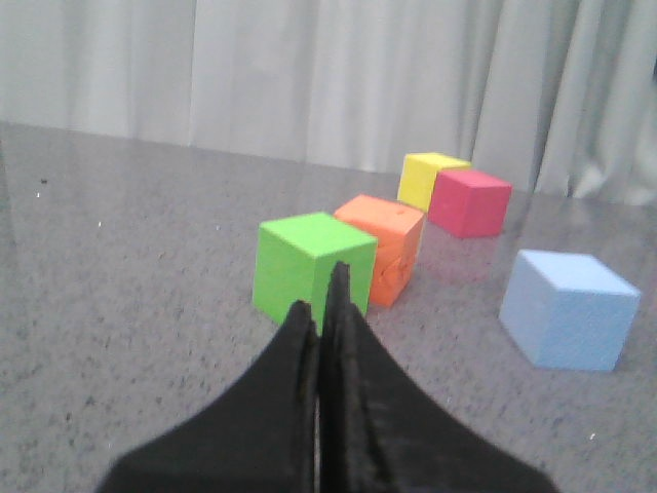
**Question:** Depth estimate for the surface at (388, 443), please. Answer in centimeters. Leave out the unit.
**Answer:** 6.4

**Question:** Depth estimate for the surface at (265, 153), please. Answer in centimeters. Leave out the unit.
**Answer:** 79.5

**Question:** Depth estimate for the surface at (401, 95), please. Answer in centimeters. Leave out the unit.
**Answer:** 75.3

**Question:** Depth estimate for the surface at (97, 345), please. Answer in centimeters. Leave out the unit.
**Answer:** 29.9

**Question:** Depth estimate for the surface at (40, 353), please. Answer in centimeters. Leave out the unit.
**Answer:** 28.5

